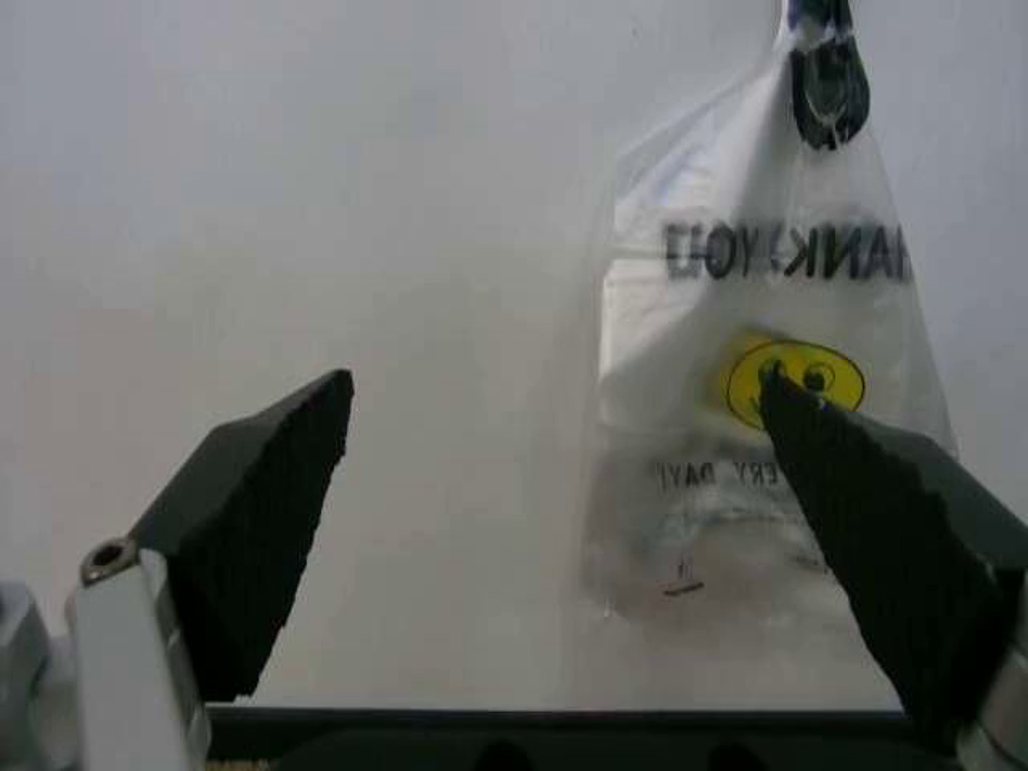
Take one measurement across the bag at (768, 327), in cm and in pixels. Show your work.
Physical size ~ 26.9 cm
Endpoints: (602, 319), (926, 336)
Apparent size = sqrt((926 - 602)**2 + (336 - 319)**2) = 324 px
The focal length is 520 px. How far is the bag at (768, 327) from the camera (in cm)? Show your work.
Distance = focal length * physical size / apparent size = 520 * 26.9 / 324 = 43.2 cm
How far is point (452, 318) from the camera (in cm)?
43.1
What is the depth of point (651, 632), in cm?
54.0
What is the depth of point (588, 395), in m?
0.459
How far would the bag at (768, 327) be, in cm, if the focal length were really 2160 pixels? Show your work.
Distance = focal length * physical size / apparent size = 2160 * 26.9 / 324 = 179.3 cm
